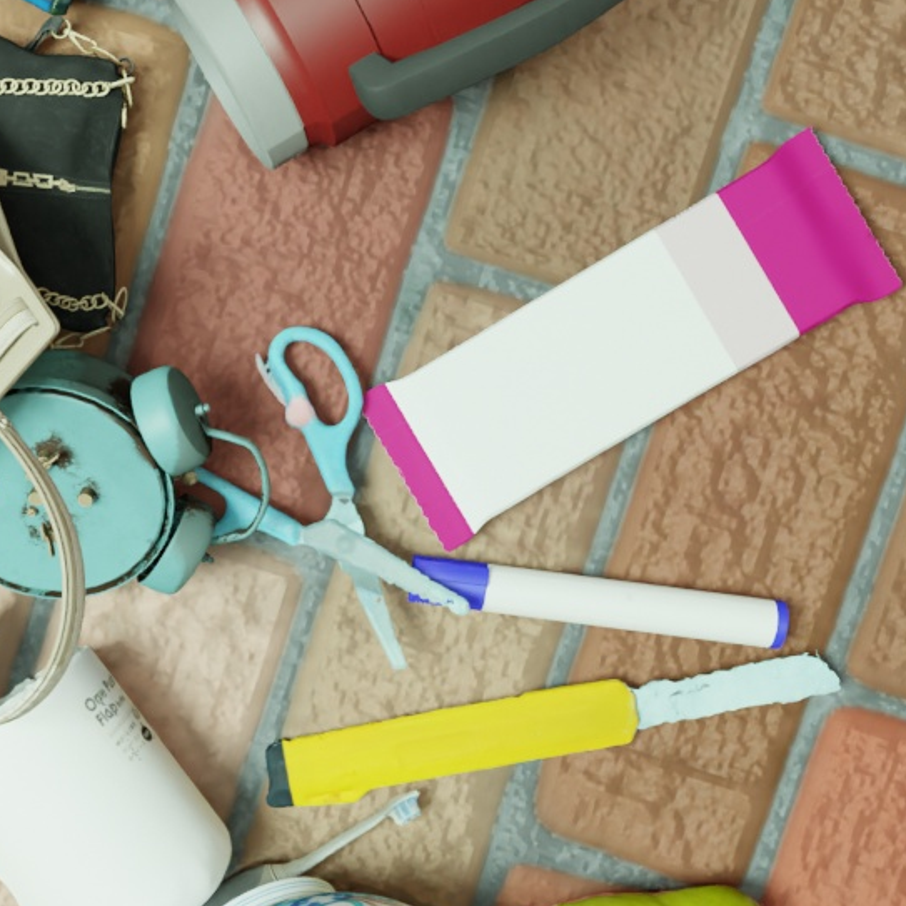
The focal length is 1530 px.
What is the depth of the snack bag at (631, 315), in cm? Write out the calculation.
Opposite edges: (403, 478), (859, 206)
Physical size parallel to the image plane ≈ 20.0 cm
Size in the image = sqrt((859 - 403)^2 + (478 - 206)^2) = 531 px
Depth = focal length * physical size / size in the image = 1530 * 20.0 / 531 = 57.6 cm
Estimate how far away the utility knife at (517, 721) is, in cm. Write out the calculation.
Opposite edges: (268, 779), (834, 671)
Physical size parallel to the image plane ≈ 22.2 cm
Size in the image = sqrt((834 - 268)^2 + (779 - 671)^2) = 576 px
Depth = focal length * physical size / size in the image = 1530 * 22.2 / 576 = 59.0 cm
